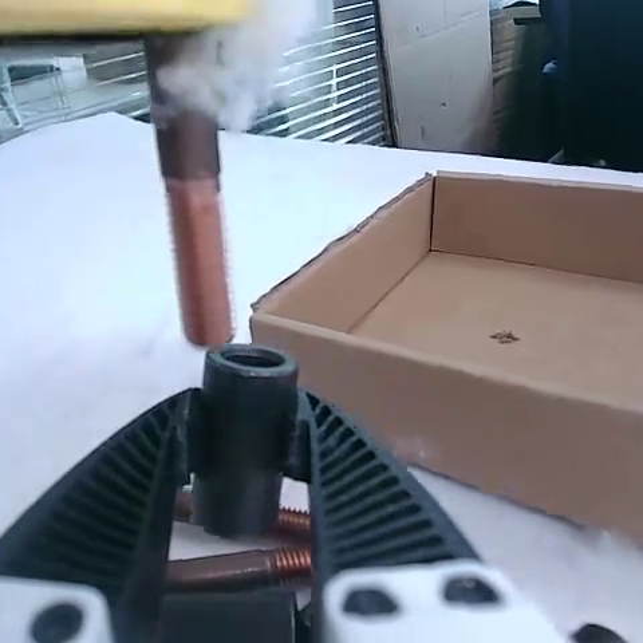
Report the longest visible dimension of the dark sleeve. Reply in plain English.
Roughly 39 mm at its longest.

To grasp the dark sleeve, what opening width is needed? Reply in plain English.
Approximately 21 mm.

